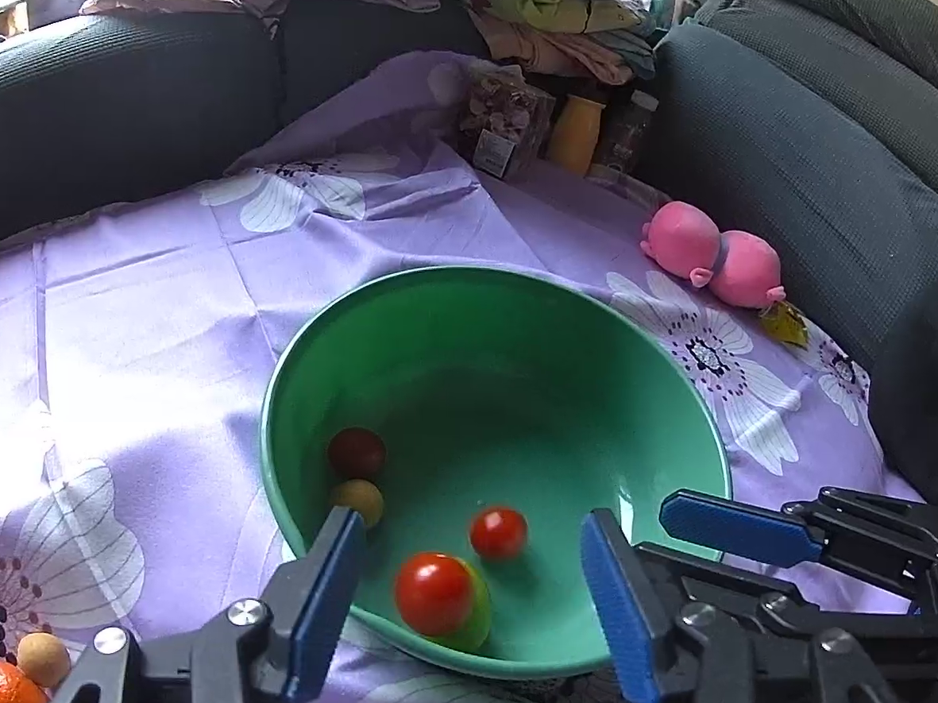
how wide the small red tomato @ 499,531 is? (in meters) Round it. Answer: 0.03
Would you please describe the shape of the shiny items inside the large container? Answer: They are round, like small balls.
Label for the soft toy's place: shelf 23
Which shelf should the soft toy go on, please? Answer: Shelf 23
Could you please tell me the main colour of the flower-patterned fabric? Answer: The fabric is mainly light purple.
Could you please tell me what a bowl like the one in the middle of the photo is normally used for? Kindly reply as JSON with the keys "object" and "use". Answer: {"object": "bowl", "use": "holding or mixing food"}
